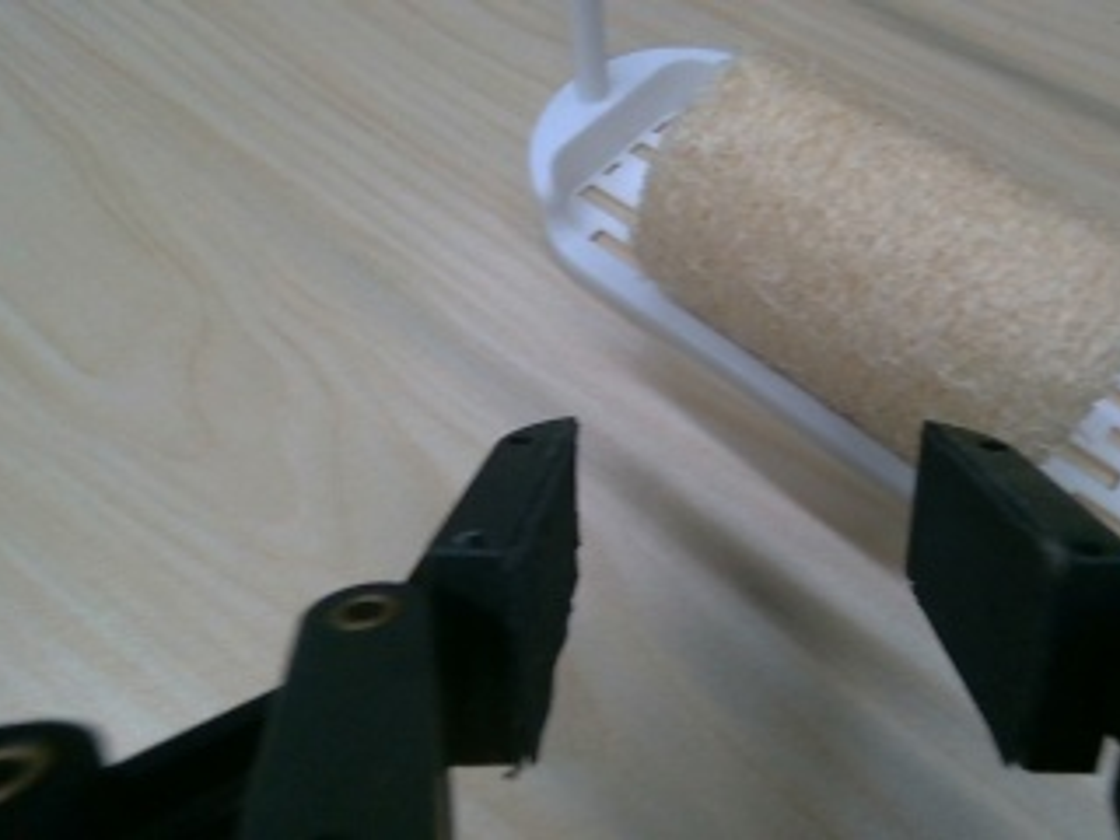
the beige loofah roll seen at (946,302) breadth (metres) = 0.043
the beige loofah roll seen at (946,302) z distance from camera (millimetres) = 110
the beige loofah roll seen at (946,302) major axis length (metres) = 0.078
